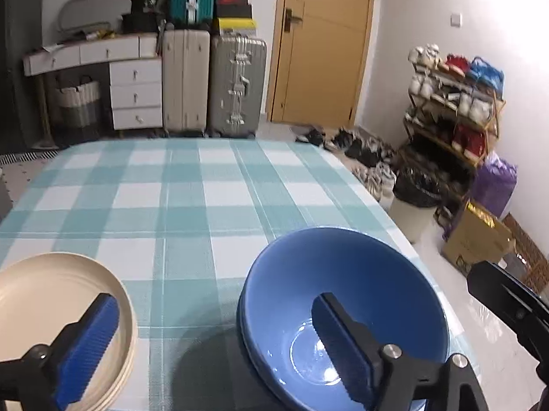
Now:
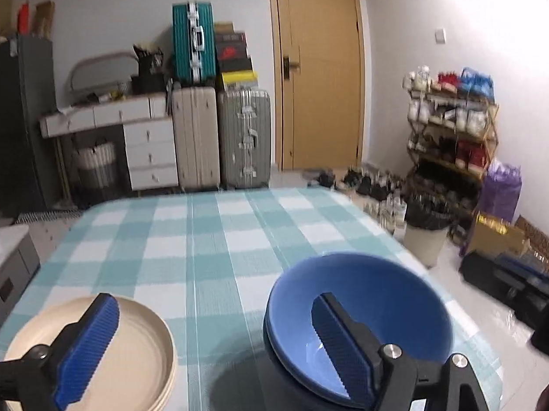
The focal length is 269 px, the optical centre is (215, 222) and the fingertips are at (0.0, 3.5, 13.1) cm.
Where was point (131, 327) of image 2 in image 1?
[90, 290]
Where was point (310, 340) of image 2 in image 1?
[289, 328]
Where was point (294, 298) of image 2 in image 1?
[277, 276]
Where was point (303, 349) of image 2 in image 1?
[279, 337]
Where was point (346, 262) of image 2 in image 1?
[339, 238]
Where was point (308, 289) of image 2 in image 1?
[295, 267]
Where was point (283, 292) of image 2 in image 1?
[265, 269]
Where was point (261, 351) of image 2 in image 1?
[232, 329]
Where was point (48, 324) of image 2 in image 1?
[9, 284]
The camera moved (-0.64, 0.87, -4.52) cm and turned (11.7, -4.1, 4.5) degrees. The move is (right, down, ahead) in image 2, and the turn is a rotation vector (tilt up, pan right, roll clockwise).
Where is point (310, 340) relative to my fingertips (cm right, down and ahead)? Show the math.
Match in image 1: (289, 328)
Lens distortion: too large to triangulate
Depth by eye ≈ 24.0 cm
Right of the camera ≈ 9.6 cm
Down from the camera ≈ 11.9 cm
From the fingertips = (right, down, depth) − fingertips = (9.6, 11.9, 24.0) − (0.0, 3.5, 13.1) = (9.6, 8.4, 10.9) cm
Would the fingertips close on that exact spot? no
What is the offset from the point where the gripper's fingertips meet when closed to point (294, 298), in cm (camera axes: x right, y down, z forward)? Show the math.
Match in image 1: (277, 276)
Lens distortion: too large to triangulate
Depth by eye ≈ 23.4 cm
Right of the camera ≈ 7.3 cm
Down from the camera ≈ 7.0 cm
From the fingertips = (right, down, depth) − fingertips = (7.3, 7.0, 23.4) − (0.0, 3.5, 13.1) = (7.3, 3.5, 10.3) cm
Would the fingertips close on that exact spot? no
